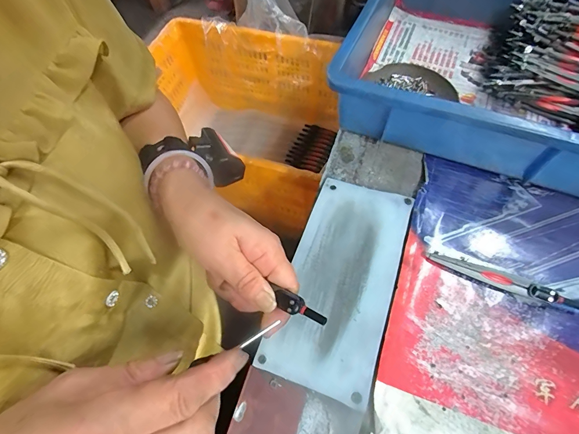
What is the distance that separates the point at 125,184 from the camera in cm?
25.4

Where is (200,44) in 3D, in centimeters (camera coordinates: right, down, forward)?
(-21.3, -41.3, 80.9)

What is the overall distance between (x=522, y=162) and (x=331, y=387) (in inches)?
10.90

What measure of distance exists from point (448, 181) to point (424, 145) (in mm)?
46

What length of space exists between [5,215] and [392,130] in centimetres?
33.1

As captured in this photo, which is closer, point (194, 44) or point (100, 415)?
point (100, 415)

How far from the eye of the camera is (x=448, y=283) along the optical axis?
30.7 centimetres

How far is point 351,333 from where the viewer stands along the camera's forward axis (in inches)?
11.09

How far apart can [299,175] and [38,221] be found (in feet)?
1.285

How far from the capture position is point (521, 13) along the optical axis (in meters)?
0.412

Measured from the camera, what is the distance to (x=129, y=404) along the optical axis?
158 mm

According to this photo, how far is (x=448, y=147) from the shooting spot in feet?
1.151

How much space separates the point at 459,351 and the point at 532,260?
120 mm

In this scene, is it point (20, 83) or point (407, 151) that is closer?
point (20, 83)

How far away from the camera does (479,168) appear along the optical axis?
0.361m

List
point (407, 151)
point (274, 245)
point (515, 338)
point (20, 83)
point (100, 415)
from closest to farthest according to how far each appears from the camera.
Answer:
point (100, 415) < point (20, 83) < point (274, 245) < point (515, 338) < point (407, 151)

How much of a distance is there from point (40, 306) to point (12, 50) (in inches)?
5.85

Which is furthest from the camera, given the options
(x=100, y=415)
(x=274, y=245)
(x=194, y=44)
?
(x=194, y=44)

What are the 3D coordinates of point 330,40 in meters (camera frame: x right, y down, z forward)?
(0.086, -0.367, 0.701)

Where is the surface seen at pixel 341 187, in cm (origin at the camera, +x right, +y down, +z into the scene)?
(5.4, -3.1, 35.2)

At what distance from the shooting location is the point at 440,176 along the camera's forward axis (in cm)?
36.3

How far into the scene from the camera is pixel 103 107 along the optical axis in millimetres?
250

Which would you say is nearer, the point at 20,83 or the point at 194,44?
the point at 20,83
